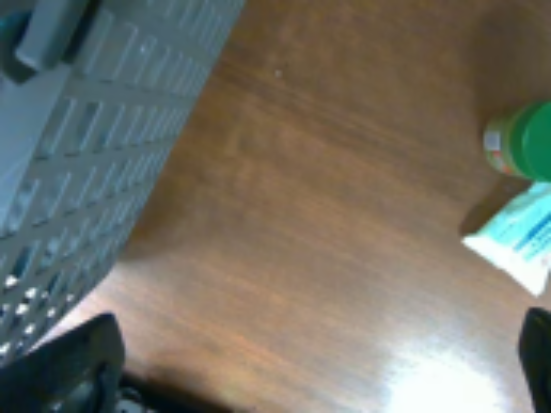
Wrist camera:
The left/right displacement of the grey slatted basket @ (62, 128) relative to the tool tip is one hundred nine millimetres left.
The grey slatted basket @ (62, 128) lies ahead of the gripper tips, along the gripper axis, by ninety millimetres.
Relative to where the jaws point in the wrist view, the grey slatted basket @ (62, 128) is twenty-two millimetres up.
